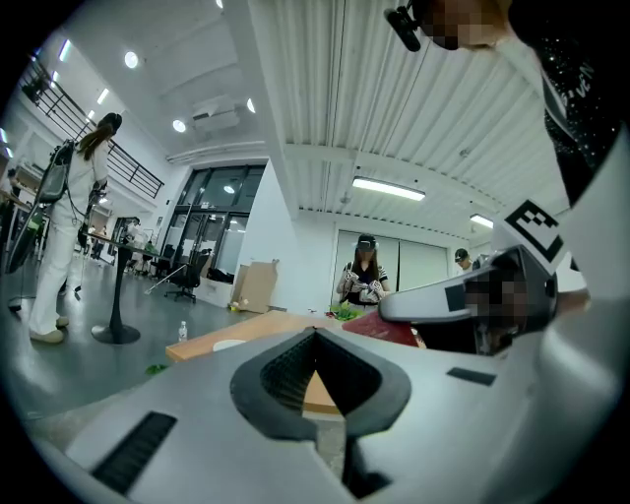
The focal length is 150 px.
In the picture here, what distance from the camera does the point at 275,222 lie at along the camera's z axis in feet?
12.36

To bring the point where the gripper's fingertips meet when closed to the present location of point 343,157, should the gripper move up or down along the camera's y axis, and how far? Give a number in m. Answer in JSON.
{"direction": "up", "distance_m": 1.411}

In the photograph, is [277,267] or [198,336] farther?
[277,267]

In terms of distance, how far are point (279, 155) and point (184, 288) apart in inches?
125.02

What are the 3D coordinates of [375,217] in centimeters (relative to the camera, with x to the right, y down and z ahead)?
(155.0, -94.4, 360.0)

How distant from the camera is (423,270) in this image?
11.795 ft

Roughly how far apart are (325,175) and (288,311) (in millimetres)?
2986

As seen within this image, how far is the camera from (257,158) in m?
4.34

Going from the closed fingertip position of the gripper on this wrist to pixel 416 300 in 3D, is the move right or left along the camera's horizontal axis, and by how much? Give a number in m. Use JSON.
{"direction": "right", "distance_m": 0.077}

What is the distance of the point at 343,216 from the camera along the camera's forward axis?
12.437 feet

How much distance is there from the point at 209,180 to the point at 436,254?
26.714 feet

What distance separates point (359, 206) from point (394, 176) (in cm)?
112.8

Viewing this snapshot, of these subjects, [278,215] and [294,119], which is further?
[278,215]

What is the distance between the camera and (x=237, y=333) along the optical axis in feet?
1.90

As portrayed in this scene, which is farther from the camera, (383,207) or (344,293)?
(383,207)

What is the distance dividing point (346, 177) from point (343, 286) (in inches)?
78.47

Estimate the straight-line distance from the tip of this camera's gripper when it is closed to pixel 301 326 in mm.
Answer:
888

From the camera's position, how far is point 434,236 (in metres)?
3.70

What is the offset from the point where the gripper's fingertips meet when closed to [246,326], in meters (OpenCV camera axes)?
(-0.373, 0.334, 0.597)

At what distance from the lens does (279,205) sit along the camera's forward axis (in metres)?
3.87

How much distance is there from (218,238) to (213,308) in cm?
224.3

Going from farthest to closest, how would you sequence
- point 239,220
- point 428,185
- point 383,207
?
point 239,220 > point 383,207 > point 428,185

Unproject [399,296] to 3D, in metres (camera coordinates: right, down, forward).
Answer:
(0.076, 0.039, 0.122)

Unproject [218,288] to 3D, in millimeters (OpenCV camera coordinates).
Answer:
(-2199, 799, 2982)

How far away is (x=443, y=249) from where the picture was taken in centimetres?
371.9

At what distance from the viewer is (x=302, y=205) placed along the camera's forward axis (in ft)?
11.73

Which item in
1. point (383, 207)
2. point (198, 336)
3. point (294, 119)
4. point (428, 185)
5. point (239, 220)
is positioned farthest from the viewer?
point (239, 220)
